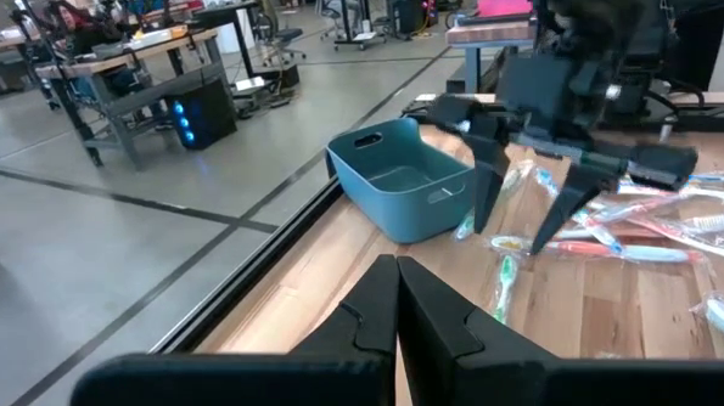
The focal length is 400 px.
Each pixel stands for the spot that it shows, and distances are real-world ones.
measured distance pixel (639, 285) to pixel (51, 220): 3.452 meters
measured distance pixel (254, 106) to pixel (677, 317): 4.337 meters
measured distance pixel (492, 254) to pixel (629, 261): 0.129 meters
proximity winner pixel (677, 317) vs pixel (629, 261): pixel (677, 317)
farther target (pixel (639, 285), pixel (254, 106)): pixel (254, 106)
